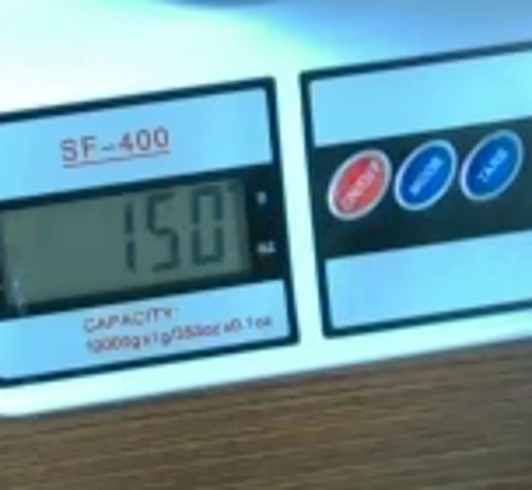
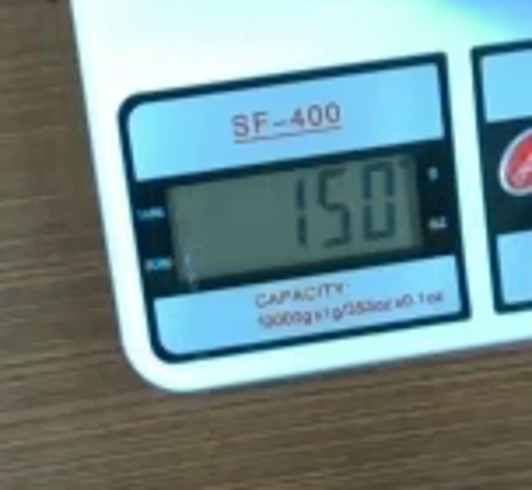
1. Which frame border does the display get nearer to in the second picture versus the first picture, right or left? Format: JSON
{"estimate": "right"}
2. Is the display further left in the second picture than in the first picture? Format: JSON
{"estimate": "no"}
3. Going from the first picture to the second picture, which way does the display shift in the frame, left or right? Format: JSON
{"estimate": "right"}
